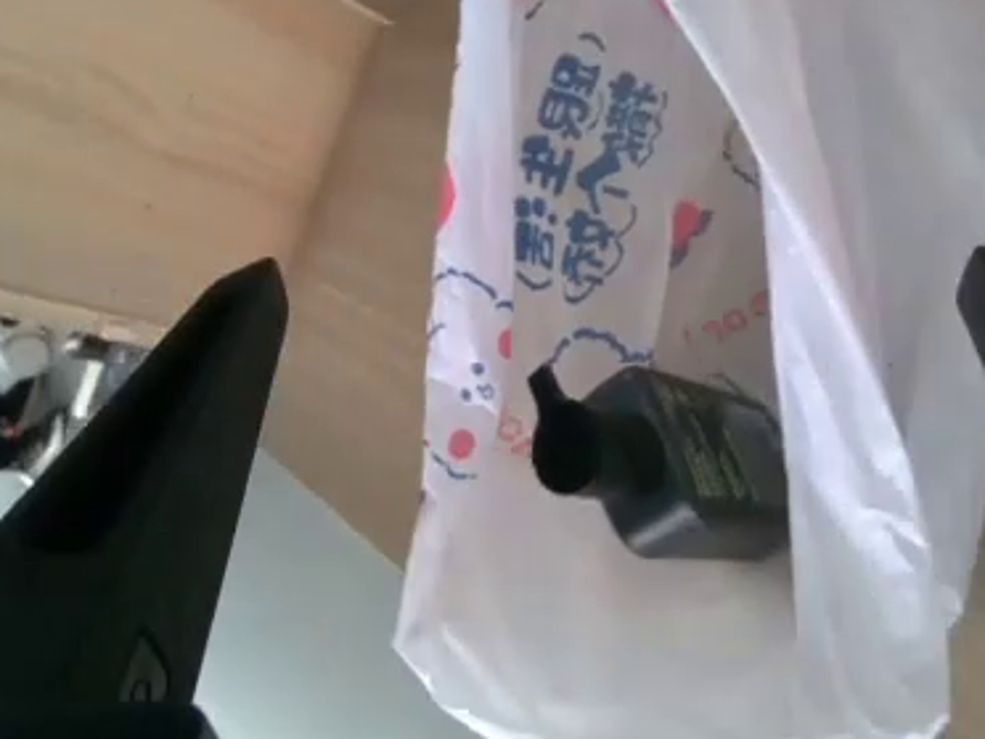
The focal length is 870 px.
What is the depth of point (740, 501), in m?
0.309
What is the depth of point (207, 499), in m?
0.094
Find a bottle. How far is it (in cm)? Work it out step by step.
Position in the image: (663, 448)
Edge pixels: (656, 558), (661, 372)
Span in the image = √((661 − 656)² + (558 − 372)²) = 186 px
True span ≈ 6.8 cm
Depth = focal length × true span / span in the image = 870 × 6.8 / 186 = 31.8 cm
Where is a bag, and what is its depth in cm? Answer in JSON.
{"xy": [761, 27], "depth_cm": 22.6}
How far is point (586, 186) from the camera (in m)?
0.359
